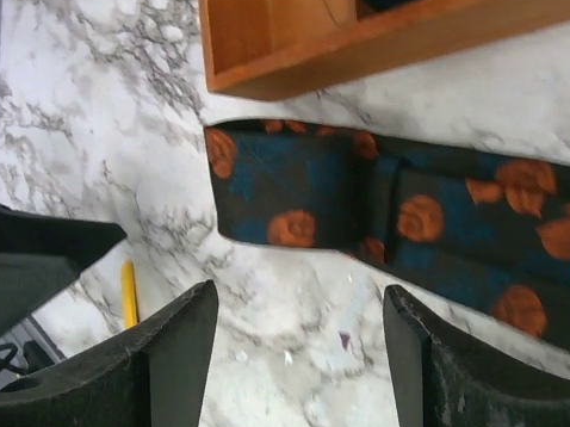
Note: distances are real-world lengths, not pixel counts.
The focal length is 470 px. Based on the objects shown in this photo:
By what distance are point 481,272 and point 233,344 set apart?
0.589ft

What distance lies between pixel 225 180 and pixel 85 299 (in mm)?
300

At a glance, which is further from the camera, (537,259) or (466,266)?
(466,266)

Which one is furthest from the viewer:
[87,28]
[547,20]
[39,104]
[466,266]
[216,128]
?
[39,104]

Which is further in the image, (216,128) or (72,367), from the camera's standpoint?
(216,128)

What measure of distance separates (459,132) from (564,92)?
0.04m

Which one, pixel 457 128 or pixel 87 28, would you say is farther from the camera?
pixel 87 28

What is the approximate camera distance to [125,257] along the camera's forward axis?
0.40 meters

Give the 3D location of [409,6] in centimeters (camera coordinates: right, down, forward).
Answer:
(4.3, -7.1, 16.1)

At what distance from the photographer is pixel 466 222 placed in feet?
0.62

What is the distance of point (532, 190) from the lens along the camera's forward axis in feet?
0.57

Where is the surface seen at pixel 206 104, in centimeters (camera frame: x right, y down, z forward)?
(-5.0, -7.1, 31.2)

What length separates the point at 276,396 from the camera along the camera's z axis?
0.941 feet

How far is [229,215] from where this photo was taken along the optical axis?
0.22 m

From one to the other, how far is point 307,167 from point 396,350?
0.10 metres

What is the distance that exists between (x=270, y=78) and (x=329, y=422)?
0.19m

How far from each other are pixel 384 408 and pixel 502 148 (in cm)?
14.1

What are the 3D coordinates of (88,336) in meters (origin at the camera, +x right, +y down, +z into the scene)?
(-0.187, 0.118, 0.452)

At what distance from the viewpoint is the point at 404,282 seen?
0.22 m

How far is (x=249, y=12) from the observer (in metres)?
0.26

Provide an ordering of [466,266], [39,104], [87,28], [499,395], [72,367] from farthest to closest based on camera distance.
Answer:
[39,104]
[87,28]
[466,266]
[72,367]
[499,395]

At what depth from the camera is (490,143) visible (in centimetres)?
19.1

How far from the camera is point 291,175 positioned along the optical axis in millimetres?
200
